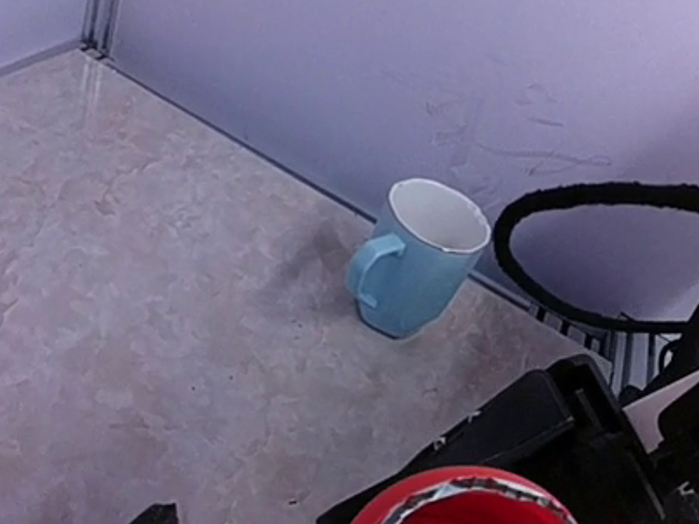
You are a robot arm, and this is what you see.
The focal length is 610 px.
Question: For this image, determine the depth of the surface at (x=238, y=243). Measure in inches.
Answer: Roughly 20.6 inches.

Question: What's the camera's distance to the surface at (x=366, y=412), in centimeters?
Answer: Around 43.9 centimeters.

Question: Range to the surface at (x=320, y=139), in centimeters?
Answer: 68.6 centimeters from the camera.

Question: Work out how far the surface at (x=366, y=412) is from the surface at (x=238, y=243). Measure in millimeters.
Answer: That's roughly 184 millimeters.

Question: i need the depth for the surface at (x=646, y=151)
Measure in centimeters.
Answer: I'd estimate 53.5 centimeters.

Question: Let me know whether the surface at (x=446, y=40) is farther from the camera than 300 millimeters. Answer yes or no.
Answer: yes

